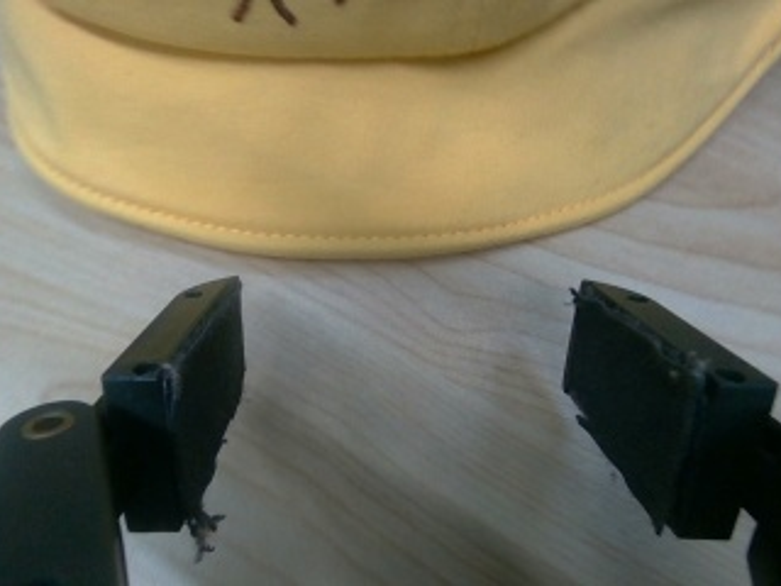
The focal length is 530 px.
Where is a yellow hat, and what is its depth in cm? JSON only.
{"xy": [313, 128], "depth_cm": 11.5}
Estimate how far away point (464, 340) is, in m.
0.12
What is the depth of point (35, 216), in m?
0.13
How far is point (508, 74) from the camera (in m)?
0.12
